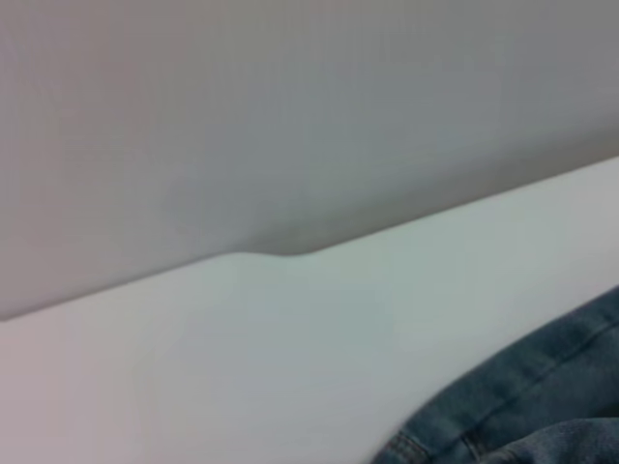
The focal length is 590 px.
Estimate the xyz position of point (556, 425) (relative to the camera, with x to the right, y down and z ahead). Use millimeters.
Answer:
(128, 96, 299)

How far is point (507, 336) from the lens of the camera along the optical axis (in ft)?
1.129

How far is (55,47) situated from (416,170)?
247mm

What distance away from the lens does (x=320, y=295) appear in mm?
375

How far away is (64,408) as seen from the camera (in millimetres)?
332

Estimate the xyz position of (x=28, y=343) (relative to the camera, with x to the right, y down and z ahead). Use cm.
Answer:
(-16.8, 6.7, 36.5)

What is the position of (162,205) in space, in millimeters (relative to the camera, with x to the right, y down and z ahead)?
(-85, -18, 360)

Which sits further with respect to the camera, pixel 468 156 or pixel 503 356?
pixel 468 156

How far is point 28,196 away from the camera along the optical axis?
322 mm

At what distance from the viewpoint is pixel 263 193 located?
383 mm

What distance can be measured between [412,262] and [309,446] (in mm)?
141

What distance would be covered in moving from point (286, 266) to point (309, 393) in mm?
96

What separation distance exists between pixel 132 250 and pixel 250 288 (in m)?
0.078

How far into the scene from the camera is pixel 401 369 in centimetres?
33.4

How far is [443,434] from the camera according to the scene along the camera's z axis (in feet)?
0.991

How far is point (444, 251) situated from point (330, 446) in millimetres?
154

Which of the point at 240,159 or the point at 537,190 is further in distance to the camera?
the point at 537,190

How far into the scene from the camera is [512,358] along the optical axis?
32.9cm

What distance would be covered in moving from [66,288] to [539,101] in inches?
13.51

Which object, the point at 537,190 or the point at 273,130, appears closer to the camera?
the point at 273,130

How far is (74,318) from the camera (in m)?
0.376
